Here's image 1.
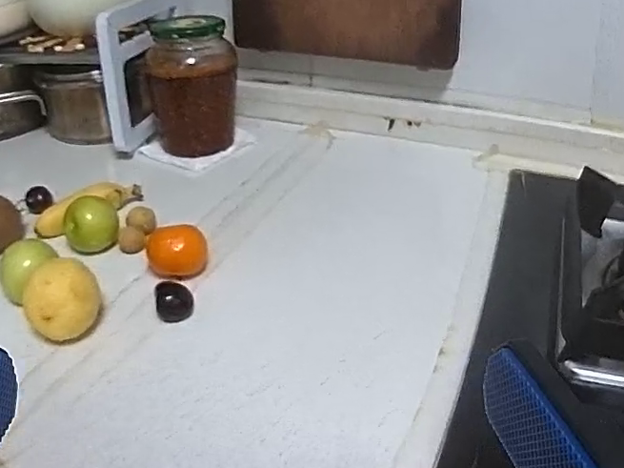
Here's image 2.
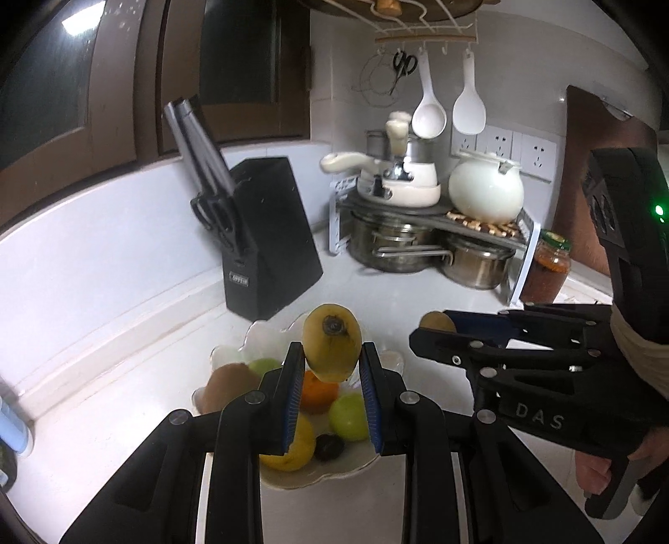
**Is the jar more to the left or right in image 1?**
left

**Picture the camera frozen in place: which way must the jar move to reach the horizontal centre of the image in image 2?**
left

